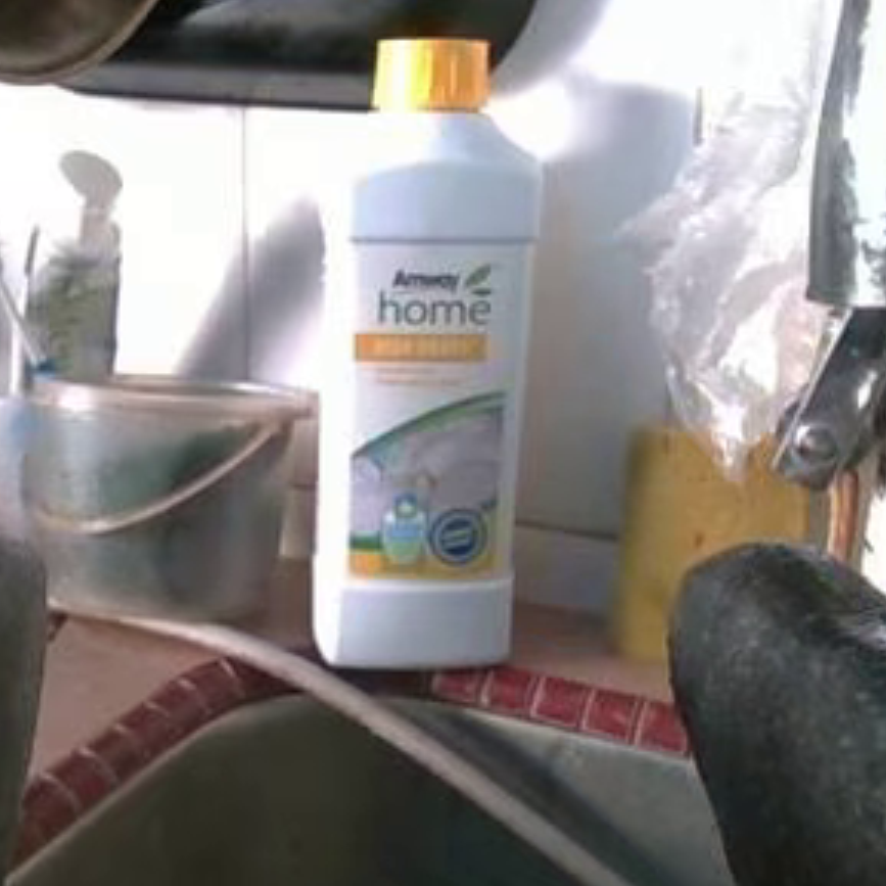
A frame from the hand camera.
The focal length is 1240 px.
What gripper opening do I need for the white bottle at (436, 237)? roughly 0.070 meters
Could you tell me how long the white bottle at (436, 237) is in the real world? roughly 0.228 meters
